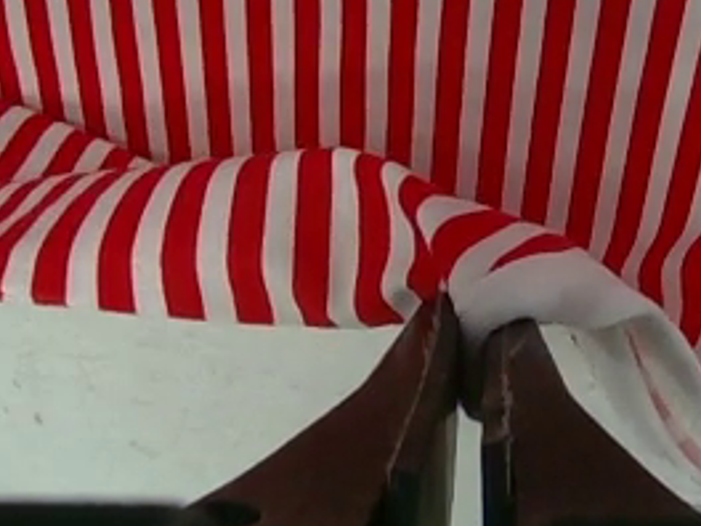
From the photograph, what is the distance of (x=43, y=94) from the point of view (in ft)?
0.74

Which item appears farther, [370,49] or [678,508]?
[370,49]

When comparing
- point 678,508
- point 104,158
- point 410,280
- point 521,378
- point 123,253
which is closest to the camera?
point 678,508

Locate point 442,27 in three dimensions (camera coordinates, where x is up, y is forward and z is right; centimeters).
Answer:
(4.3, 18.7, 1.7)

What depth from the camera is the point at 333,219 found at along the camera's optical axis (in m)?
0.18

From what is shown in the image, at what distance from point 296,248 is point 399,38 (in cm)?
4.3

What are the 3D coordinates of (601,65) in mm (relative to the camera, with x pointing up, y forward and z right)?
(35, 181, 45)

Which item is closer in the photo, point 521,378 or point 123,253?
point 521,378

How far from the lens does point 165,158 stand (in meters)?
0.22

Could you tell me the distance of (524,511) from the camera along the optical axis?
0.239 ft

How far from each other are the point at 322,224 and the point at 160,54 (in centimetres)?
5.3

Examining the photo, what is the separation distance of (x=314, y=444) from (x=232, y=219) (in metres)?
0.10

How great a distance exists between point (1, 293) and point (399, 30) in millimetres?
88

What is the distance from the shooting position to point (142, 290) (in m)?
0.20

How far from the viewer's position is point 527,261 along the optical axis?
15.4 cm

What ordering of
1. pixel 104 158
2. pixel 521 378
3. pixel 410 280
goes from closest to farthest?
1. pixel 521 378
2. pixel 410 280
3. pixel 104 158

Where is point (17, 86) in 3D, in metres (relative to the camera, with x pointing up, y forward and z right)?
(0.037, 0.227, -0.068)

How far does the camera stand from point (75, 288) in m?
0.20

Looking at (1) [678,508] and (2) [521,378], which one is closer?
(1) [678,508]

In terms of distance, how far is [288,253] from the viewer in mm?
186

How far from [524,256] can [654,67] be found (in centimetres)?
4.9

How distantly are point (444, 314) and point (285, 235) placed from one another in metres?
0.05

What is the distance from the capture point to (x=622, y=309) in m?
0.15
